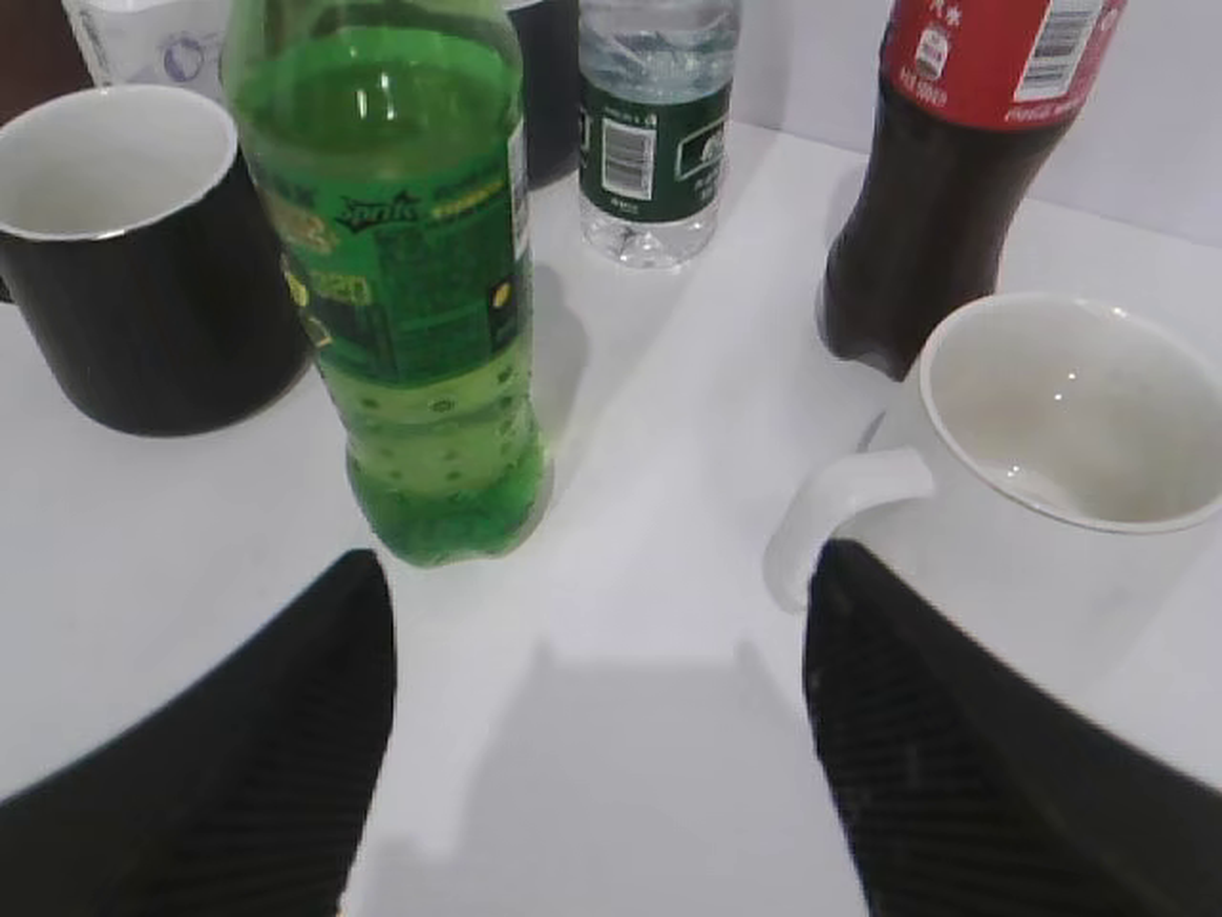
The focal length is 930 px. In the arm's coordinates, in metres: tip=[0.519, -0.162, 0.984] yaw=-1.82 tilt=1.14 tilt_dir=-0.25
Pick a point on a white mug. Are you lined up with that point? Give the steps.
White mug: at (1041, 469)
Spot straight below the gripper: (606, 909)
Error right in the picture ≈ 0.131 m
Error up in the picture ≈ 0.109 m
Picture right, in the arm's axes = (cos(yaw), sin(yaw)) = (cos(-1.82), sin(-1.82)) = (-0.247, -0.969)
Picture up, in the arm's axes = (-sin(yaw), cos(yaw)) = (0.969, -0.247)
Move = error right × picture right + error up × picture up = 0.131 × (-0.247, -0.969) + 0.109 × (0.969, -0.247) = (0.073, -0.154) m
Target = tip + move = (0.519, -0.162) + (0.073, -0.154) = (0.592, -0.316) m
Distance to move = √(0.073² + (-0.154)²) = 0.170 m
Lined up (within 0.02 m)? 0.170 ≥ 0.02, so no
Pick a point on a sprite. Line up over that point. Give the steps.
Sprite: at (411, 289)
Spot straight below the gripper: (606, 909)
Error right in the picture ≈ -0.038 m
Error up in the picture ≈ 0.090 m
Picture right, in the arm's axes = (cos(yaw), sin(yaw)) = (cos(-1.82), sin(-1.82)) = (-0.247, -0.969)
Picture up, in the arm's axes = (-sin(yaw), cos(yaw)) = (0.969, -0.247)
Move = error right × picture right + error up × picture up = -0.038 × (-0.247, -0.969) + 0.090 × (0.969, -0.247) = (0.097, 0.015) m
Target = tip + move = (0.519, -0.162) + (0.097, 0.015) = (0.616, -0.147) m
Distance to move = √(0.097² + 0.015²) = 0.098 m
Lined up before moving (within 0.02 m)? 0.098 ≥ 0.02, so no
